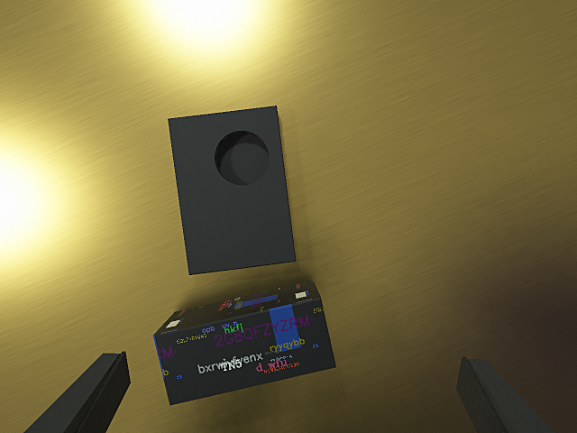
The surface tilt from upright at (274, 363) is 90°.
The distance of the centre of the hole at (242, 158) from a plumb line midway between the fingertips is 64 mm.
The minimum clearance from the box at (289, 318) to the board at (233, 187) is 13 mm.
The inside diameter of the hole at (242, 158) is 27 mm.
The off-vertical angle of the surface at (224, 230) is 90°.
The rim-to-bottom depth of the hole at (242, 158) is 8 mm.
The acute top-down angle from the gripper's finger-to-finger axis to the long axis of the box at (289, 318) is 13°.
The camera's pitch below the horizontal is 87°.
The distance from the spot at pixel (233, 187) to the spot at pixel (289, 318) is 71 mm.
